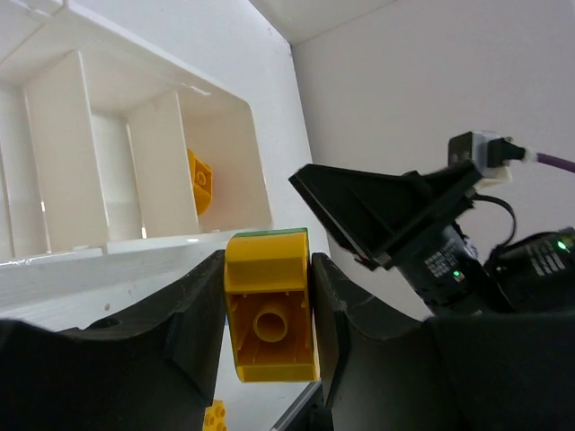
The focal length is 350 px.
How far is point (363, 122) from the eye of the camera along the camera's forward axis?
0.802 metres

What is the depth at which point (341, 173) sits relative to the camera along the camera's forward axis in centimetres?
24.2

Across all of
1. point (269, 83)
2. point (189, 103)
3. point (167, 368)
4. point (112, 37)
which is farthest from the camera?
point (269, 83)

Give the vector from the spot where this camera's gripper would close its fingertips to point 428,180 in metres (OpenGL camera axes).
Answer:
(0.101, 0.044, -0.089)

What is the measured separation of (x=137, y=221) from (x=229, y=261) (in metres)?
0.219

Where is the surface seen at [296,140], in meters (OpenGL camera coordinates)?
(0.016, 0.169, -0.742)

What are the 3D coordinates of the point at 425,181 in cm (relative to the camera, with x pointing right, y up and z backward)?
(9.2, 2.6, -23.7)

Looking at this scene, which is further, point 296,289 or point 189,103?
point 189,103

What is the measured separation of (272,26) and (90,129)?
2.128 ft

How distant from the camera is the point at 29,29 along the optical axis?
19.7cm

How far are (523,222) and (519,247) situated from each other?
1.666 feet

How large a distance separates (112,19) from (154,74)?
0.428 ft

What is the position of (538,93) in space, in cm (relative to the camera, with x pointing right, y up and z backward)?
(47.5, 24.1, -66.1)

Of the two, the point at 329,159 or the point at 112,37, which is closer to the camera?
the point at 112,37

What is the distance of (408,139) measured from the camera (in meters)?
0.761

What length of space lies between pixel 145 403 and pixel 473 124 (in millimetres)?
793

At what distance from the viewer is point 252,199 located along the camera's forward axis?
1.198 feet

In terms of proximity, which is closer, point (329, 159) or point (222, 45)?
point (222, 45)

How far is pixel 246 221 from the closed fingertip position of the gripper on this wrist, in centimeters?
22.1

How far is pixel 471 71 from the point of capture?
27.91 inches

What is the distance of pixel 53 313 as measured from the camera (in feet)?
0.790

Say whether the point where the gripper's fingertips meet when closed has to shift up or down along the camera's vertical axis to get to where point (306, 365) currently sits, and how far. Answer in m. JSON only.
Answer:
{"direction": "down", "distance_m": 0.038}

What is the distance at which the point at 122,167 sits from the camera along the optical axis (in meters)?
0.312

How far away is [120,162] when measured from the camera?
0.311 metres

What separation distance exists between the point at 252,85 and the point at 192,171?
0.327 m

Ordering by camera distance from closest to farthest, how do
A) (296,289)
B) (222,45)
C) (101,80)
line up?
(296,289), (101,80), (222,45)

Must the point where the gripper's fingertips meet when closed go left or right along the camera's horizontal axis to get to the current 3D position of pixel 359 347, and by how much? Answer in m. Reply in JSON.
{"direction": "right", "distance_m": 0.017}
